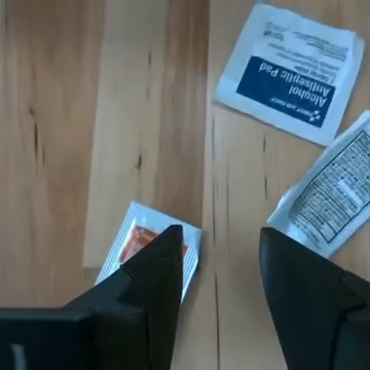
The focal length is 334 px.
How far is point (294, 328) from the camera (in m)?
0.079
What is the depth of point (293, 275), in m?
0.080
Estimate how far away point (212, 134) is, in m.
0.132
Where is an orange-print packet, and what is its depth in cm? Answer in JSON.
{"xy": [135, 239], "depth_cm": 12.5}
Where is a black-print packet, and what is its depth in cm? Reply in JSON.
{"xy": [343, 195], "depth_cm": 12.7}
